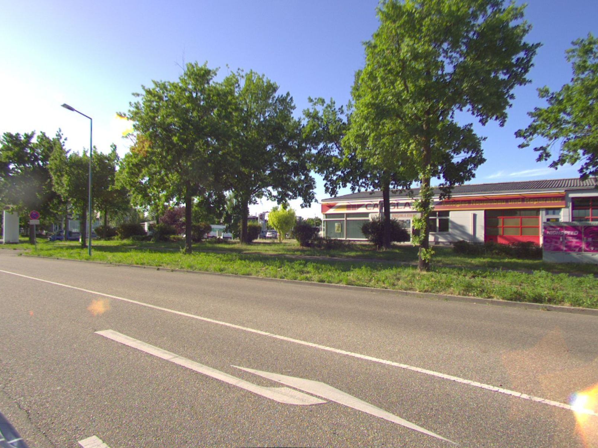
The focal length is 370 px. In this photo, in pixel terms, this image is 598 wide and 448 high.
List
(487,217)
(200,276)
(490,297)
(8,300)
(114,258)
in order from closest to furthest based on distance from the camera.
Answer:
(8,300)
(490,297)
(200,276)
(114,258)
(487,217)

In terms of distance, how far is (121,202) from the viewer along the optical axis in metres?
43.7

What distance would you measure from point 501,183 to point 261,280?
3042 cm

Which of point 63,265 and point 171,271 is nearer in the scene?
point 171,271

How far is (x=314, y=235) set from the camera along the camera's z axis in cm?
2642

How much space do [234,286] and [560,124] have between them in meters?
14.6

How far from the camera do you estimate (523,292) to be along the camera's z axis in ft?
30.0

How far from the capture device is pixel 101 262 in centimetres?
1915

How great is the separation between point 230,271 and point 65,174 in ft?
66.1

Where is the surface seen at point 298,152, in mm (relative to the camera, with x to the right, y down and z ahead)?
(-48, -5078, 27200)

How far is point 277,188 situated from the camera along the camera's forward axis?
25237 mm

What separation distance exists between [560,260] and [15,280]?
20.3 m

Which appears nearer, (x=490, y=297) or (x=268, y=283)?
(x=490, y=297)

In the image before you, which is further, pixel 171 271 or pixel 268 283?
pixel 171 271

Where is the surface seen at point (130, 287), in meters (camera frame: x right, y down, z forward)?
(-4.90, 1.79, 10.65)

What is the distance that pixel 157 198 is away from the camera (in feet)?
66.1

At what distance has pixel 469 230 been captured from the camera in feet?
97.0

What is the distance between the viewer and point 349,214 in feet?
117

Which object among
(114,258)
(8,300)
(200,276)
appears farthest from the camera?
(114,258)

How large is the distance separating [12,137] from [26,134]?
1608 millimetres

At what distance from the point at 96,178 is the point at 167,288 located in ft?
64.7

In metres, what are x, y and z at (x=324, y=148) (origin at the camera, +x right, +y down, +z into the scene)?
(1.66, -4.79, 24.30)

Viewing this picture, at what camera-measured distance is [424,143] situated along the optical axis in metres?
11.4
